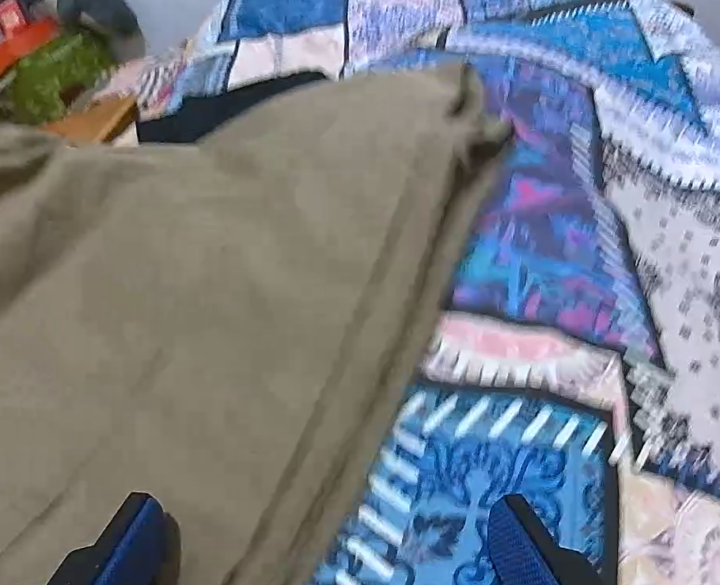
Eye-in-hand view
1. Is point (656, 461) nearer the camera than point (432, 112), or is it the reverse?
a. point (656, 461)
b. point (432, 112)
a. point (656, 461)
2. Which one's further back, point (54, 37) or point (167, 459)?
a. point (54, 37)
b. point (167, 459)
a. point (54, 37)
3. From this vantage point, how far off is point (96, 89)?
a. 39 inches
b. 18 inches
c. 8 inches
a. 39 inches
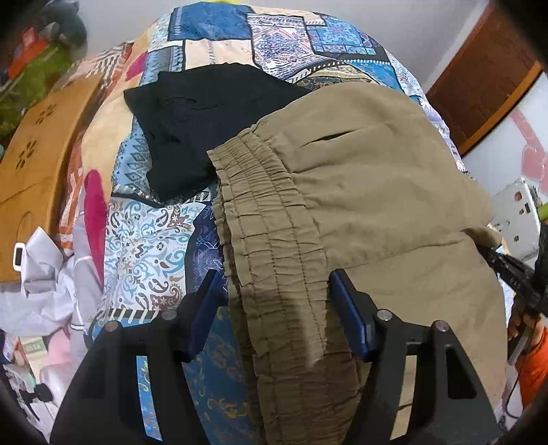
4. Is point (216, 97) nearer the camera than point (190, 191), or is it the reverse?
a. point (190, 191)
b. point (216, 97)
a. point (190, 191)
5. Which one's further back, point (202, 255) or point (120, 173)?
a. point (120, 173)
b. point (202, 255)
a. point (120, 173)
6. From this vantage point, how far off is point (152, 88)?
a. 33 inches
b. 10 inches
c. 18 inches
b. 10 inches
